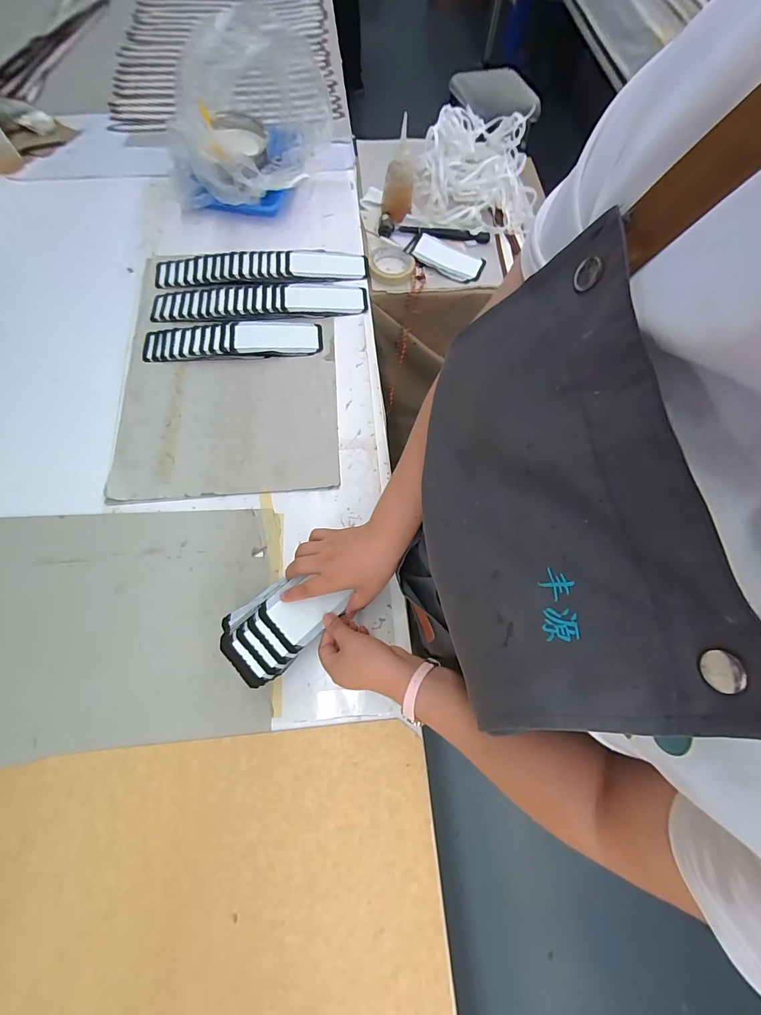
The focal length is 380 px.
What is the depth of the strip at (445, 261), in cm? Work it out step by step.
Edge pixels: (408, 243), (480, 277)
Actual span ≈ 17.0 cm
Span in the image = √((480 − 408)² + (277 − 243)²) = 80 px
Distance from the camera = focal length × actual span ÷ span in the image = 380 × 17.0 ÷ 80 = 80.8 cm
